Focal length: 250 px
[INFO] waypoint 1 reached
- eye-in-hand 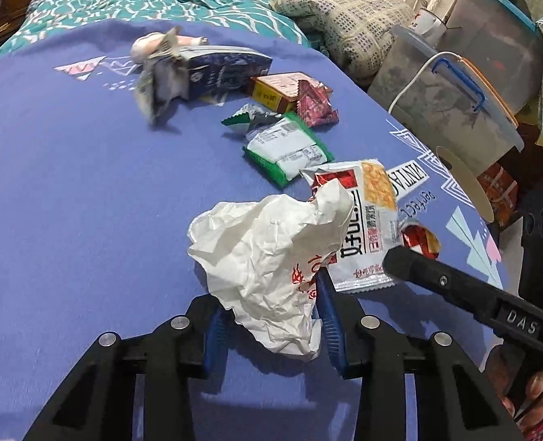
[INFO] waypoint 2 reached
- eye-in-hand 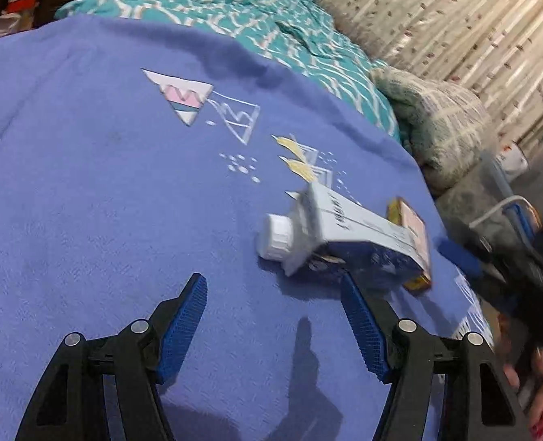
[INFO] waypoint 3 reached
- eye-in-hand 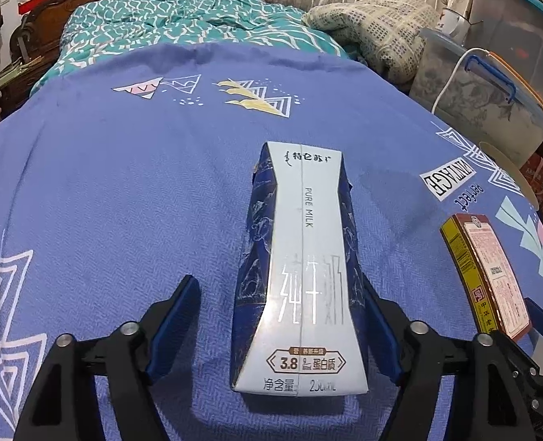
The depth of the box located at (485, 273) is 13.0 centimetres.
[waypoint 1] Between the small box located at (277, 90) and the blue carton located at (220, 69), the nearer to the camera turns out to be the blue carton.
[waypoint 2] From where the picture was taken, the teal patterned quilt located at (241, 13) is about 60.3 centimetres away.
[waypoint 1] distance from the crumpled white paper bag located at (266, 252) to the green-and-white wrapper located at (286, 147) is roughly 12.8 centimetres
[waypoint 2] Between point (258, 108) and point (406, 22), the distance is 150.1 centimetres.
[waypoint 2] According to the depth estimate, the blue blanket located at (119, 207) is 12.7 centimetres from the camera.
